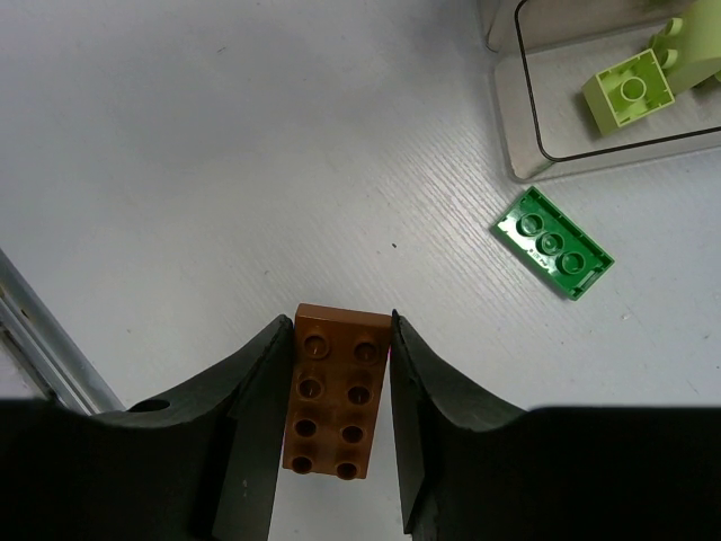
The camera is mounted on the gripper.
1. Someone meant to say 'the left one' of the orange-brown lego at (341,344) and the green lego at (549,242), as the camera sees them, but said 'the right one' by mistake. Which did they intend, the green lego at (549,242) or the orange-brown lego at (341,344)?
The orange-brown lego
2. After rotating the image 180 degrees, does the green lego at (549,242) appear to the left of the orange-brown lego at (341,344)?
Yes
